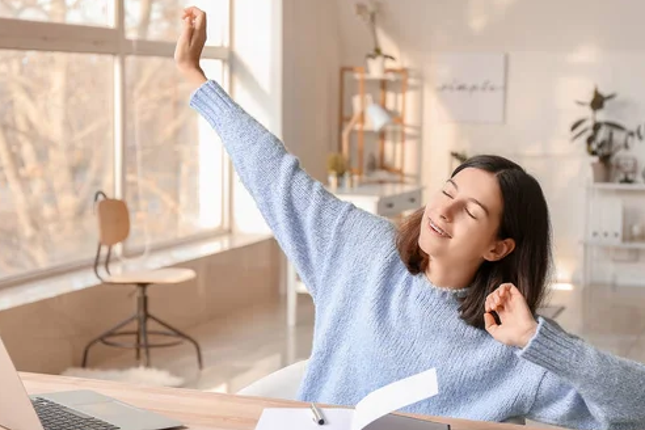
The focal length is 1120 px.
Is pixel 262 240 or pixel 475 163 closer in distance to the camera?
pixel 475 163

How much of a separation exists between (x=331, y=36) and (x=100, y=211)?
126 inches

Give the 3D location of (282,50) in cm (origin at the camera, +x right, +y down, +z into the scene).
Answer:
(-24, -98, 672)

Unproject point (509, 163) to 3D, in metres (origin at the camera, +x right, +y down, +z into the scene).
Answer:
(0.36, -0.10, 2.18)

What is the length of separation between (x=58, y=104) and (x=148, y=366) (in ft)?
4.36

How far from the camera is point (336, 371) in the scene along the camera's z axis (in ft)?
7.58

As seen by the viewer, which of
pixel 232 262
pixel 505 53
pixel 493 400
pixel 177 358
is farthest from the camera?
pixel 505 53

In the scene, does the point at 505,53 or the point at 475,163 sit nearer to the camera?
the point at 475,163

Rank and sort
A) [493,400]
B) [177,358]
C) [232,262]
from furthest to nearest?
[232,262] > [177,358] > [493,400]

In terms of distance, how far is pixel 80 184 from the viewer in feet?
18.1

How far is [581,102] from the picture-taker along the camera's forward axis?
7573 millimetres

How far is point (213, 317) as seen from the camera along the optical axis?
628 centimetres

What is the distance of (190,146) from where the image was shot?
21.7 feet

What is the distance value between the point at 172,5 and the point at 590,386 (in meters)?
4.82

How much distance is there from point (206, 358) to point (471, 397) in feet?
10.7

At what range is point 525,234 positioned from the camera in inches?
85.1

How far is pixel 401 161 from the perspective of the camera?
8.05m

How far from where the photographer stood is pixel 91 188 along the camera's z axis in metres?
5.61

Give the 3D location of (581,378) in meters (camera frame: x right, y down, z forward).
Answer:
(0.43, 0.27, 1.89)

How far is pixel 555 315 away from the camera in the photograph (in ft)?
20.1

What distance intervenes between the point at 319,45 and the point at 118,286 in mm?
2734

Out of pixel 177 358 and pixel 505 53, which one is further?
pixel 505 53

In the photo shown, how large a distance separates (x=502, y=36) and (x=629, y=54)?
0.85 metres
